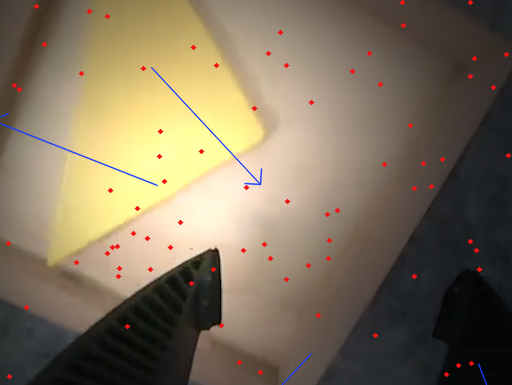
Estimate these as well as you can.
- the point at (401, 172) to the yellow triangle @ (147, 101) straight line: 7.1 cm
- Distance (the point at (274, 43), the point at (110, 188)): 5.9 cm
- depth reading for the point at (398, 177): 13.5 cm
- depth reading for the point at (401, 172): 13.5 cm
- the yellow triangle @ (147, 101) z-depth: 12.9 cm
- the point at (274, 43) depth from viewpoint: 12.6 cm
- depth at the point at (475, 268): 14.8 cm
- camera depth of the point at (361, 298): 14.1 cm
